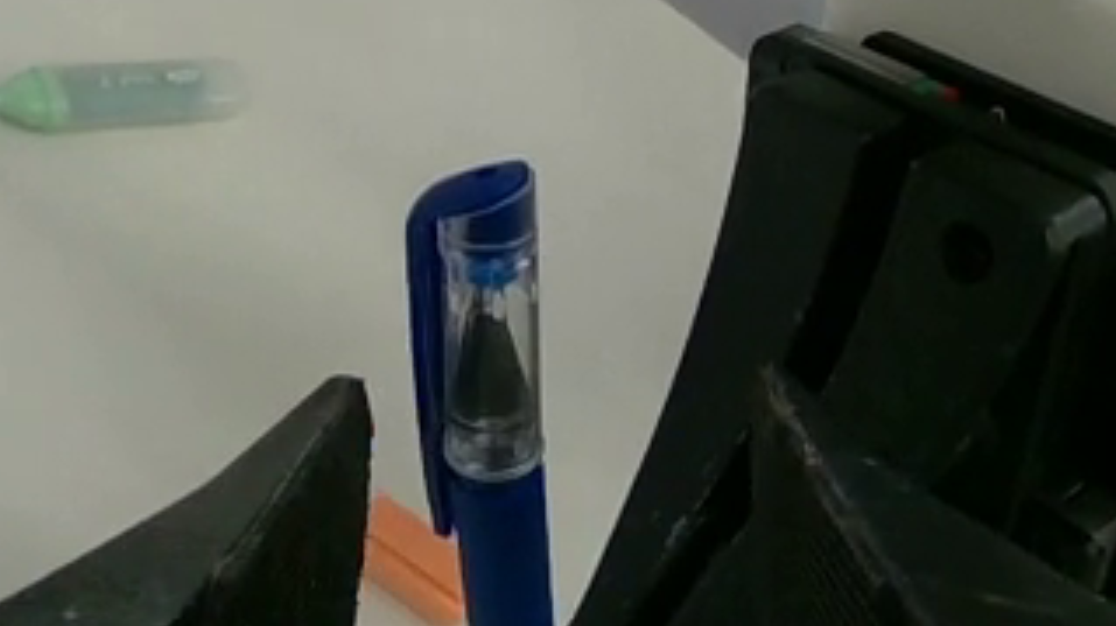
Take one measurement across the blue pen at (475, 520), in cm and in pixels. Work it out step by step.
Physical size ≈ 1.2 cm
Endpoints: (433, 522), (545, 517)
Size in the image = √((545 − 433)² + (522 − 517)²) = 112 px
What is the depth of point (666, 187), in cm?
63.1
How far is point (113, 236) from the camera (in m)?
0.452
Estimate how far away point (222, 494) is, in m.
0.109
